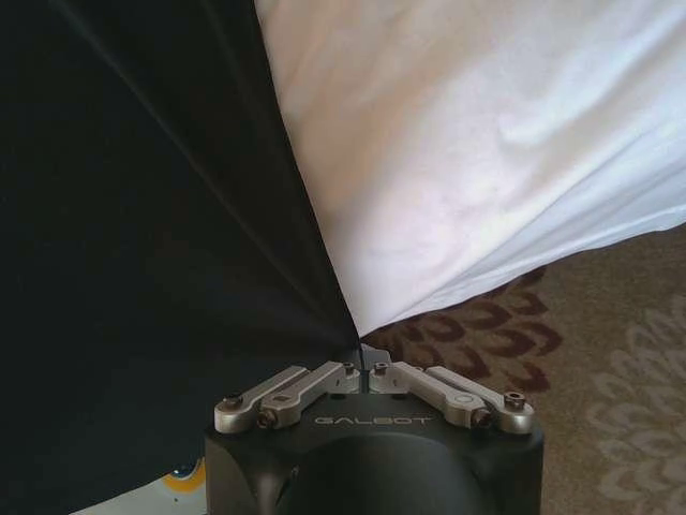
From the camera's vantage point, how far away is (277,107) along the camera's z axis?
0.250 meters

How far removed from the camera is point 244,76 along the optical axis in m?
0.243

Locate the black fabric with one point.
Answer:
(139, 247)

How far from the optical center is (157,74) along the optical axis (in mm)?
233

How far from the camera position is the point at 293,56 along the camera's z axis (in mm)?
246

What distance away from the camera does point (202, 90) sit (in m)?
0.235

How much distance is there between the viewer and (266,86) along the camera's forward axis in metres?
0.245

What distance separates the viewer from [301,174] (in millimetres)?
257
